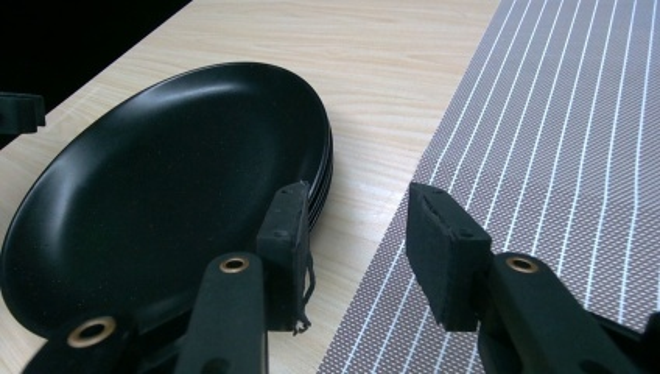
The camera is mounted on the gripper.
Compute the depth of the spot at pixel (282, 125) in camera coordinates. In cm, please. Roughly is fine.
Around 25 cm
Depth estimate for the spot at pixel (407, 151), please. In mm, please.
Around 237 mm
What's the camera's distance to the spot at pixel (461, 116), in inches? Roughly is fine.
Around 10 in
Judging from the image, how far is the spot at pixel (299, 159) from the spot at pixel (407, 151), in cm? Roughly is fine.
Around 8 cm
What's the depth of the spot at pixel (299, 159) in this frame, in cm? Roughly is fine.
Around 23 cm
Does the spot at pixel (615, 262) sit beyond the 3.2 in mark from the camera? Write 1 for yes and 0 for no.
1
